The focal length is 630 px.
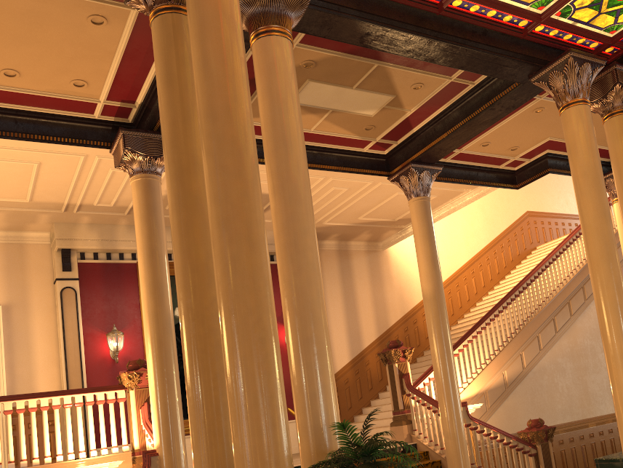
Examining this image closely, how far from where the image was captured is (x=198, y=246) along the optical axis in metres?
4.73

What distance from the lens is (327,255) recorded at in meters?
15.2

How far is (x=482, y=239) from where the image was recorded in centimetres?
1768

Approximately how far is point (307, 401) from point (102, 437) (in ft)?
14.9

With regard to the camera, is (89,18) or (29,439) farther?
(29,439)

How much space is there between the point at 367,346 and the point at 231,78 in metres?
11.3

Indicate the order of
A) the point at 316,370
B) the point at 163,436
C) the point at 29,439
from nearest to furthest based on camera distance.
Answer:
the point at 316,370 < the point at 163,436 < the point at 29,439

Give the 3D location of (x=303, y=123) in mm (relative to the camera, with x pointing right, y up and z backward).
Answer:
(-112, 1506, -9157)

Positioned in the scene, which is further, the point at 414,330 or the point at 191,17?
the point at 414,330

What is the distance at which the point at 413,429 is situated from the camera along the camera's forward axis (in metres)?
10.1

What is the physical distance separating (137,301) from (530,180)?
307 inches

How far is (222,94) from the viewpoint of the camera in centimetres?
425

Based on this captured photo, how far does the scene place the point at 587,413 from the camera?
40.6 feet

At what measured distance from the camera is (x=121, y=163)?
27.1 feet

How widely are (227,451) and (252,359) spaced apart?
973 mm

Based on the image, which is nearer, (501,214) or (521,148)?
(521,148)

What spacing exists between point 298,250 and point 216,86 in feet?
4.70

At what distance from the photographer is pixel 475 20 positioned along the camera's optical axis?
7169 millimetres

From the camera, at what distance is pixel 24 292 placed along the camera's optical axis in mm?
12030

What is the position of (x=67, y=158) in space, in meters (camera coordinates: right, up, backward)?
(-3.44, 1.02, -9.69)

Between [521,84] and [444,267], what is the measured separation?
29.8ft

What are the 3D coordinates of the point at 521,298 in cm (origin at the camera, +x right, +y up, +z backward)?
(426, -128, -1239)

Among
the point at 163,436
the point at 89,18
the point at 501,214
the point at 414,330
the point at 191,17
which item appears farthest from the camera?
the point at 501,214
